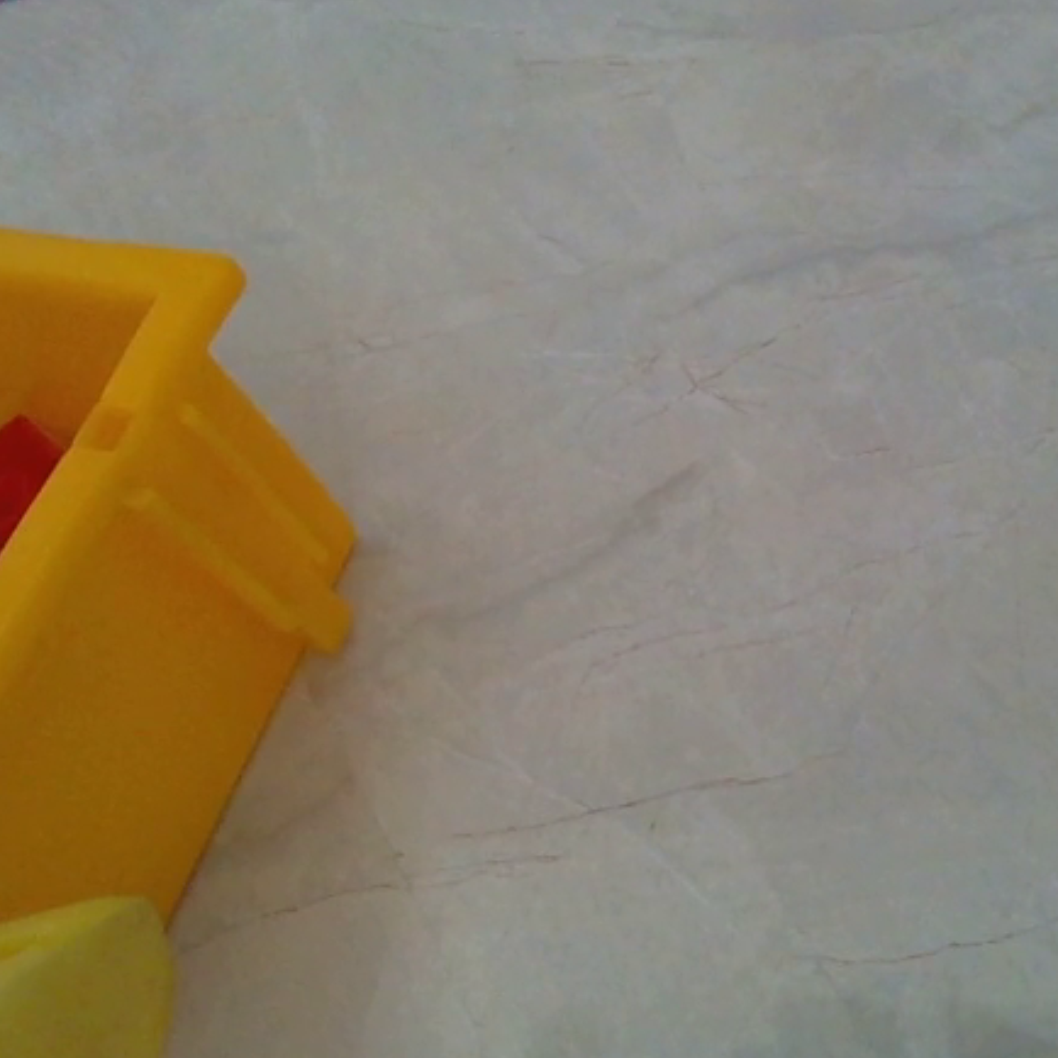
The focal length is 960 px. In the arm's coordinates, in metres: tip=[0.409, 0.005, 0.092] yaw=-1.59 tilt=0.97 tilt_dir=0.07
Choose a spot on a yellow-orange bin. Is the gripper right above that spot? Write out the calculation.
Yellow-orange bin: pixel (81, 678)
Where the gripper would land: (710, 1015)
Gap right in the picture ≈ -0.086 m
Gap up in the picture ≈ 0.042 m
Picture right, in the arm's axes = (cos(yaw), sin(yaw)) = (cos(-1.59), sin(-1.59)) = (-0.019, -1.000)
Picture up, in the arm's axes = (-sin(yaw), cos(yaw)) = (1.000, -0.019)
Move = gap right × picture right + gap up × picture up = -0.086 × (-0.019, -1.000) + 0.042 × (1.000, -0.019) = (0.044, 0.085) m
Target = tip + move = (0.409, 0.005) + (0.044, 0.085) = (0.453, 0.090) m
Length of the move = √(0.044² + 0.085²) = 0.096 m
Lined up (within 0.02 m)? 0.096 ≥ 0.02, so no
